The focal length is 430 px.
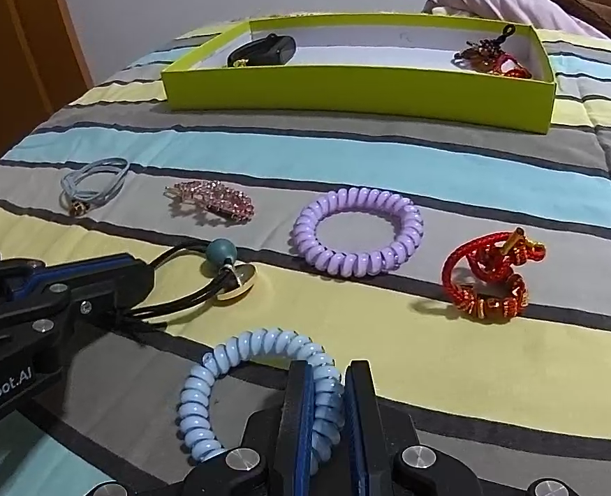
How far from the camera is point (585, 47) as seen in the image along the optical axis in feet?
1.117

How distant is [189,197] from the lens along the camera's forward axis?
224mm

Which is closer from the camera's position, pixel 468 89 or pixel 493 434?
pixel 493 434

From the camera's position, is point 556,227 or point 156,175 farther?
point 156,175

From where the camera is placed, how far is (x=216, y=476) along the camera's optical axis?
0.220 ft

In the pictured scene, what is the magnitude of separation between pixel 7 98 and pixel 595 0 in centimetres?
140.3

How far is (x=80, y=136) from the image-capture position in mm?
325

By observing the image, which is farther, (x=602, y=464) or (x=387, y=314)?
(x=387, y=314)

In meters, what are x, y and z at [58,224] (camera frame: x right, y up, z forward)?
(-0.152, 0.016, 0.233)

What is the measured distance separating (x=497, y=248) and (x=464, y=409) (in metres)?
0.057

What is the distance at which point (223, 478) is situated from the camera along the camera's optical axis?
6.7 cm

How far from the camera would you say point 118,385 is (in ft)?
0.468

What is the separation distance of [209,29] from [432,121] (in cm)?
42.1

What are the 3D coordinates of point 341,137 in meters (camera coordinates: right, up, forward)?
(0.020, 0.065, 0.246)

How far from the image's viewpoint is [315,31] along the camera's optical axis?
15.06 inches

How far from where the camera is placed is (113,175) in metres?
0.260

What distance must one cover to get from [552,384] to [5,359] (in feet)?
0.540

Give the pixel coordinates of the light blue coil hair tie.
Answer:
[211,372]
